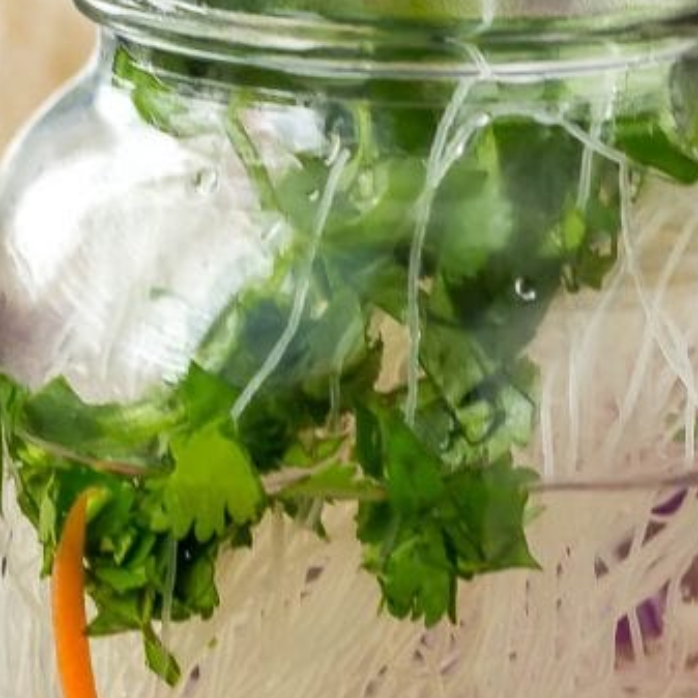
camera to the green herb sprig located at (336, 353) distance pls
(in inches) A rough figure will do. It's roughly 19 in from the lens.
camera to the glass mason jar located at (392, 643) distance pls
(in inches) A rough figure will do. It's roughly 19 in from the lens.
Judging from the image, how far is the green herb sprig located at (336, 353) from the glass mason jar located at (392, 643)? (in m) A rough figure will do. 0.03 m
